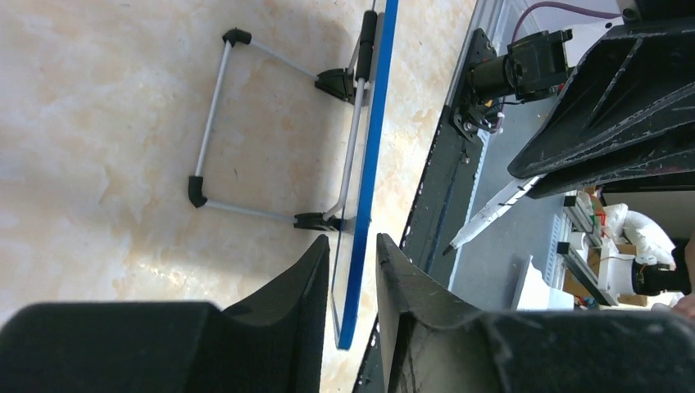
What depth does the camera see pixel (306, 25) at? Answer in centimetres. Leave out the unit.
36.3
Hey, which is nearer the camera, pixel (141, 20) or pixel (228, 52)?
pixel (141, 20)
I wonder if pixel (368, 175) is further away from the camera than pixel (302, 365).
yes
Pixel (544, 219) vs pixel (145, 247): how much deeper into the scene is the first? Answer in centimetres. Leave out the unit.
51.6
